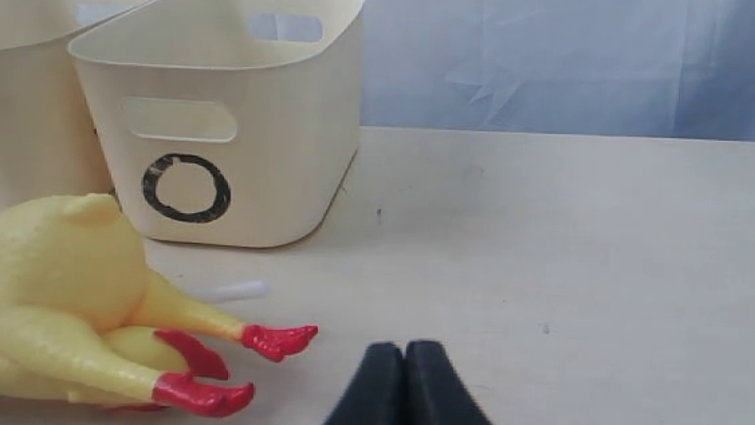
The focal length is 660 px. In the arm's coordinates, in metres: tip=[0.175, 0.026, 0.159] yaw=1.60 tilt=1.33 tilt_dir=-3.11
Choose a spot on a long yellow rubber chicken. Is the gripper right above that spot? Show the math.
Long yellow rubber chicken: pixel (79, 325)
Going straight down, the gripper lands: below the picture
Offset right in the picture ≈ -0.150 m
Offset up in the picture ≈ 0.149 m
Picture right, in the arm's axes = (cos(yaw), sin(yaw)) = (cos(1.60), sin(1.60)) = (-0.029, 1.000)
Picture up, in the arm's axes = (-sin(yaw), cos(yaw)) = (-1.000, -0.029)
Move = offset right × picture right + offset up × picture up = -0.150 × (-0.029, 1.000) + 0.149 × (-1.000, -0.029) = (-0.145, -0.154) m
Goal = tip + move = (0.175, 0.026) + (-0.145, -0.154) = (0.030, -0.128) m
Length of the move = √((-0.145)² + (-0.154)²) = 0.212 m
Lined up (within 0.02 m)? 0.212 ≥ 0.02, so no
